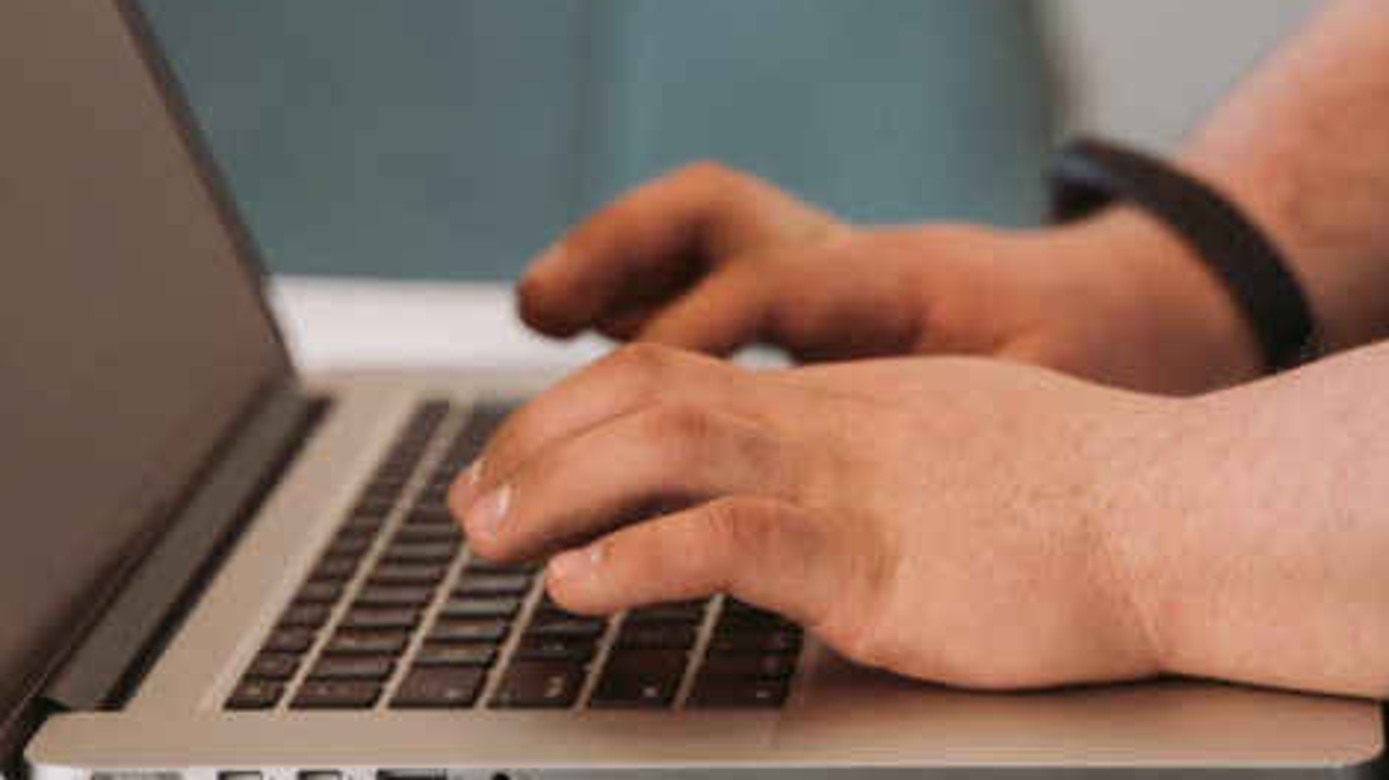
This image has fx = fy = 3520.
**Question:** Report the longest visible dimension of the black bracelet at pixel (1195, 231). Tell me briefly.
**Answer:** 6.7 cm or so.

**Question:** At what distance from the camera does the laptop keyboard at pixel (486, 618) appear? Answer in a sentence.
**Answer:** I'd estimate 59.6 cm.

